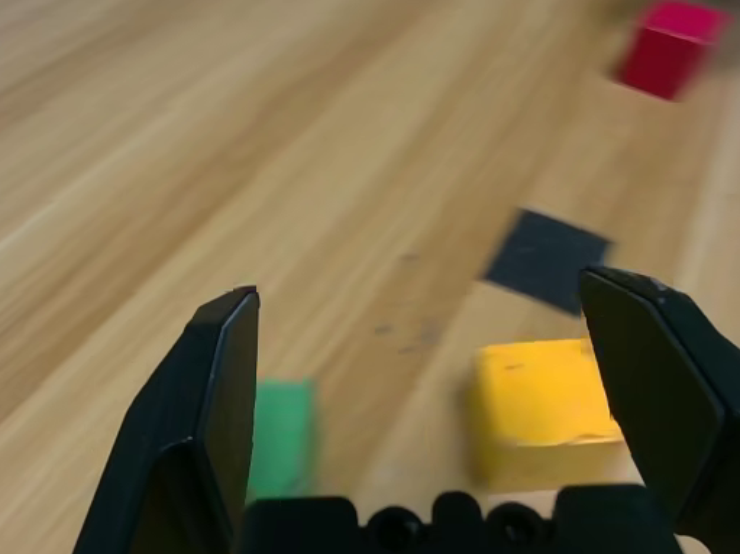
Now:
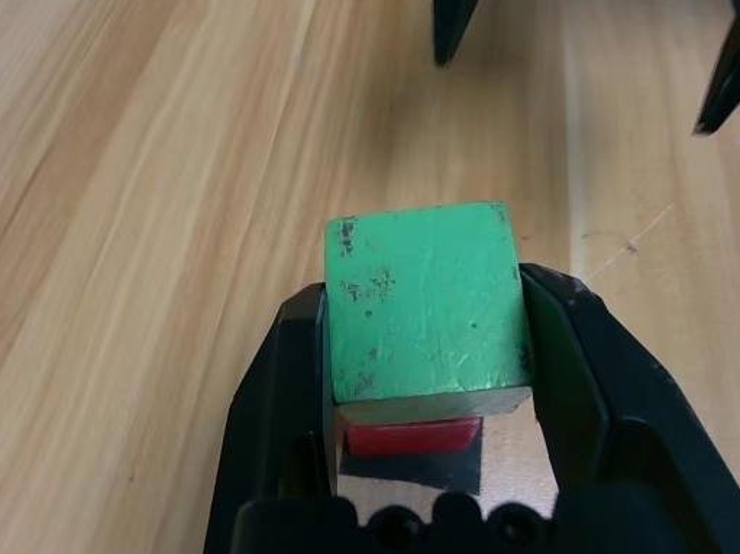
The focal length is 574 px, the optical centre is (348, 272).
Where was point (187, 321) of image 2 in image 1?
[393, 174]
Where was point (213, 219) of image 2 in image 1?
[428, 124]
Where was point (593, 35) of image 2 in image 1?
out of view
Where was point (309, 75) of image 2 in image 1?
[522, 61]
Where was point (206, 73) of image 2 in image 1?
[447, 44]
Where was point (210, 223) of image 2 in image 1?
[425, 126]
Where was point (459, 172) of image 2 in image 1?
[623, 140]
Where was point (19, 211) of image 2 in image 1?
[300, 90]
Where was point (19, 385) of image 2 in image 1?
[274, 177]
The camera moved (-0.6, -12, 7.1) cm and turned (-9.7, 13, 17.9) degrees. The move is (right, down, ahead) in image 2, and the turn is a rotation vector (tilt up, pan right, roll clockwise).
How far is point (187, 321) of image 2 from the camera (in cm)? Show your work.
Match in image 1: (393, 174)
Lens distortion: small
Corrected for the turn = (393, 174) rotated by (9.7, -13, -17.9) degrees = (213, 80)
Shift in y = 80 - 321 = -241 px
Pixels from centre = 80 - 272 = -192 px
Depth = (focal length * move down - pixels from centre * move ahead) / shift = (574 * (-12) - (-192) * 7.1) / (-241) = (-6888 - (-1363.2)) / (-241) = -5524.8 / (-241) = 22.9 cm
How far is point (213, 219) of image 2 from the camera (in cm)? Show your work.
Match in image 1: (428, 124)
Lens distortion: small
Corrected for the turn = (428, 124) rotated by (9.7, -13, -17.9) degrees = (231, 17)
Shift in y = 17 - 219 = -202 px
Pixels from centre = 17 - 272 = -255 px
Depth = (focal length * move down - pixels from centre * move ahead) / shift = (574 * (-12) - (-255) * 7.1) / (-202) = (-6888 - (-1810.5)) / (-202) = -5077.5 / (-202) = 25.1 cm
